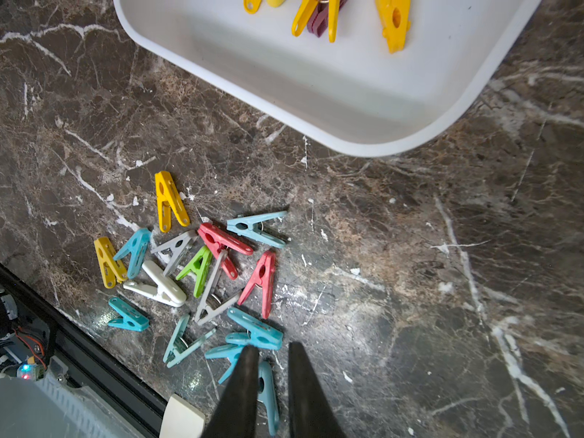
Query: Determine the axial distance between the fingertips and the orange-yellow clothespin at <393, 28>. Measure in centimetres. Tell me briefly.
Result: About 13.2 centimetres.
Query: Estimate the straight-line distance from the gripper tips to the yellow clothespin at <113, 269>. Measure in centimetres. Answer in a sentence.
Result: It's 25.4 centimetres.
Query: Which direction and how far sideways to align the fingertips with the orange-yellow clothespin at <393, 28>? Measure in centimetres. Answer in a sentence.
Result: It's 7.8 centimetres right.
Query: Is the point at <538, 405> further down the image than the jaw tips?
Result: Yes.
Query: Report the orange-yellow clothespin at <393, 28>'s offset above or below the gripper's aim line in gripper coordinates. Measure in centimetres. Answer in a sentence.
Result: Move the gripper 11.9 centimetres up.
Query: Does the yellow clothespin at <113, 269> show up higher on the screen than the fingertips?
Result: Yes.
